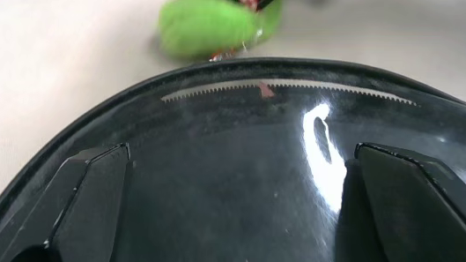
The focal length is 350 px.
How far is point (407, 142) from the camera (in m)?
0.108
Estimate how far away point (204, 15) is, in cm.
14.5
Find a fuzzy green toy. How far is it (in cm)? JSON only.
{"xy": [200, 26], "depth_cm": 14.6}
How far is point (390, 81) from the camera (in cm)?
11.7
